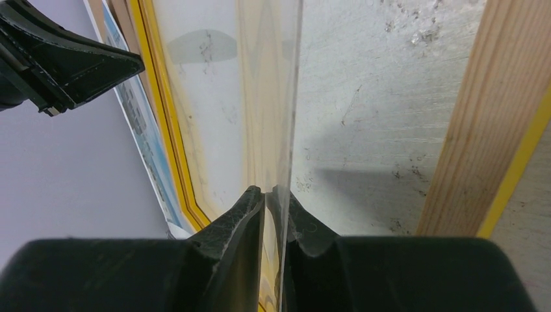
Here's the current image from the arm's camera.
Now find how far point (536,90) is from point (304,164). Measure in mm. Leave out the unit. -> 107
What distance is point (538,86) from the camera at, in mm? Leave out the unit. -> 71
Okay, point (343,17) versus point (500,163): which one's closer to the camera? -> point (500,163)
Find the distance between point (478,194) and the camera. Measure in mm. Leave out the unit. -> 91
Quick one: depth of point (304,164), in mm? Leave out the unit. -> 163
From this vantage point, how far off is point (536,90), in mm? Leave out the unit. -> 71
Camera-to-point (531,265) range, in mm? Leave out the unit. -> 85
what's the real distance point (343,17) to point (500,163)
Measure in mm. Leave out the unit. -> 74
